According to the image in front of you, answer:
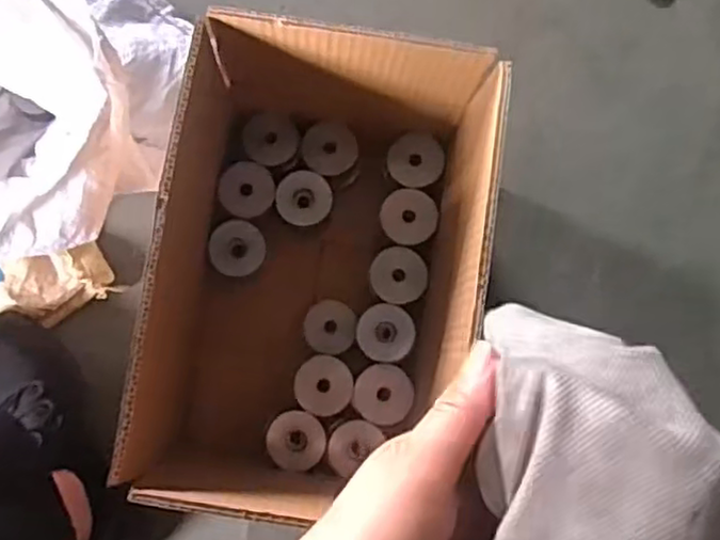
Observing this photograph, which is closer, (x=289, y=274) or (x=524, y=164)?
(x=289, y=274)

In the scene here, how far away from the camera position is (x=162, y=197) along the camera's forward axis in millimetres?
440

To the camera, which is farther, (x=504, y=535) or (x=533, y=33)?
(x=533, y=33)

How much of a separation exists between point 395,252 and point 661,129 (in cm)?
31.5

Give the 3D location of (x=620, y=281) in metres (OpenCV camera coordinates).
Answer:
(0.245, 0.010, 0.712)

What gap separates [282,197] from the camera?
0.619 m

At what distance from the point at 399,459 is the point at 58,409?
406mm

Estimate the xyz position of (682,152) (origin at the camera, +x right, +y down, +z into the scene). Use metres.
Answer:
(0.313, -0.116, 0.739)

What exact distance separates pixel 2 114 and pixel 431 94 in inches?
16.09

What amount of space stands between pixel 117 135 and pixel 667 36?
554 millimetres

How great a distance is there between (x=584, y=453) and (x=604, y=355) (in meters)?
0.040

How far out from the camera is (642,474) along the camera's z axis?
24.1cm

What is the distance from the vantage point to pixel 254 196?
61.6cm

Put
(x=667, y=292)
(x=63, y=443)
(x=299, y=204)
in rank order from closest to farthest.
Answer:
(x=63, y=443), (x=299, y=204), (x=667, y=292)

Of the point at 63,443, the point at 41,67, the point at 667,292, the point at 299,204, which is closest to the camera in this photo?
the point at 41,67

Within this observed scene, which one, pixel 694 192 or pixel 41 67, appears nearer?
pixel 41 67

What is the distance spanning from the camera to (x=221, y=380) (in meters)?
0.622

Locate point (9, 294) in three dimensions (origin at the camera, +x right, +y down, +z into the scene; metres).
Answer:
(-0.314, 0.021, 0.633)

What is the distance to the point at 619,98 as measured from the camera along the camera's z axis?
738 millimetres

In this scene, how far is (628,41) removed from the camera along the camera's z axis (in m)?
0.744

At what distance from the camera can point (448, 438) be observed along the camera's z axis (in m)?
0.261

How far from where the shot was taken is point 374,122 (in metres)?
0.629

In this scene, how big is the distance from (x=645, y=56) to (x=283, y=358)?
46.6 cm
